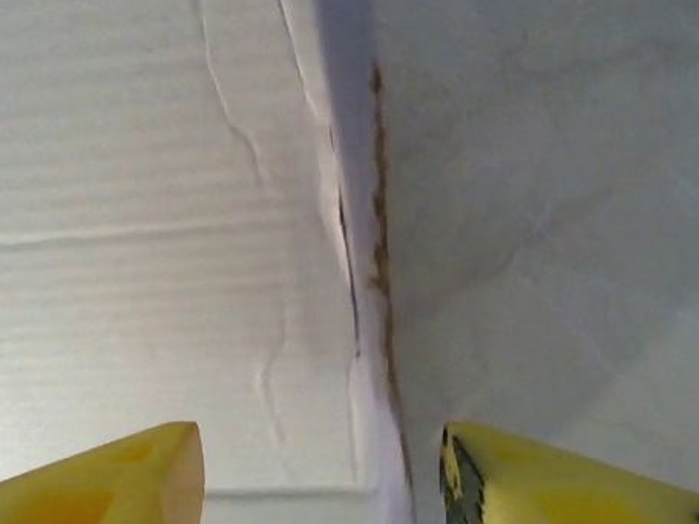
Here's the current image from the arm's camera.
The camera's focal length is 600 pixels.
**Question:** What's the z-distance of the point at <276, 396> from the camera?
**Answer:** 6 in.

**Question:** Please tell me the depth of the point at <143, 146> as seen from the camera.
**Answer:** 5 in.

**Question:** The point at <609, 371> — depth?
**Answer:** 5 in.

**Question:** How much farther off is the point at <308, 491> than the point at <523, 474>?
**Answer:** 3 in.

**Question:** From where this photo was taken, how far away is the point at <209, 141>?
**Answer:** 5 in.

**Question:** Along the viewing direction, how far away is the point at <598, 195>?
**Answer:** 5 in.

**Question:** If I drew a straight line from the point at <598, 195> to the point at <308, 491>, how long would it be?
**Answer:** 4 in.

